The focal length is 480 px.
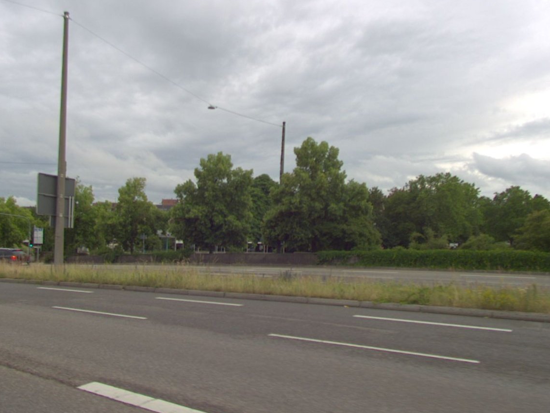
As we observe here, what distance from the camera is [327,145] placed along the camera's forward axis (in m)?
39.5

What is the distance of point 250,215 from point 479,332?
121 feet

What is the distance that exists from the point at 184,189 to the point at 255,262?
9.56m

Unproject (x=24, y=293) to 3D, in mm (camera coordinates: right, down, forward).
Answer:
(-8064, 2706, 14769)

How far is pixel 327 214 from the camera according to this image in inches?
1540

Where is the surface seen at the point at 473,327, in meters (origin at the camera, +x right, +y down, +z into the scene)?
(3.94, 2.35, 10.05)

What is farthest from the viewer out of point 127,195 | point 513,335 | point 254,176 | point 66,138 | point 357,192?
point 127,195

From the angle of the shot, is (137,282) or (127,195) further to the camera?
(127,195)

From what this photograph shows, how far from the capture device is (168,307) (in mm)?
11853

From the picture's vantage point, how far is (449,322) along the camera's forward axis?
35.4ft

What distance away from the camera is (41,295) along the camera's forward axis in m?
14.5

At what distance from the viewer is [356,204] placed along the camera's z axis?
1426 inches

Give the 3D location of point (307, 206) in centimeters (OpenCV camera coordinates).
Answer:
(225, 3, 3567)

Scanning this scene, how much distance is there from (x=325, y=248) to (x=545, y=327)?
97.5 feet

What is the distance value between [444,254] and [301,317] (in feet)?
76.3

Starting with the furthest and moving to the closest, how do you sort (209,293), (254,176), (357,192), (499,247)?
(254,176)
(357,192)
(499,247)
(209,293)

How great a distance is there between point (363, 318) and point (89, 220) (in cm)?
4623

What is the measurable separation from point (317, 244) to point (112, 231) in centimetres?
2210

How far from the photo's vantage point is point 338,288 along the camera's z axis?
15278 mm

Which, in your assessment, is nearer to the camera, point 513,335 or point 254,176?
point 513,335

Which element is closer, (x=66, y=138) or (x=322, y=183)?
(x=66, y=138)

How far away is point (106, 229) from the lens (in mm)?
47943

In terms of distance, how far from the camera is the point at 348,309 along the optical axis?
42.1 feet
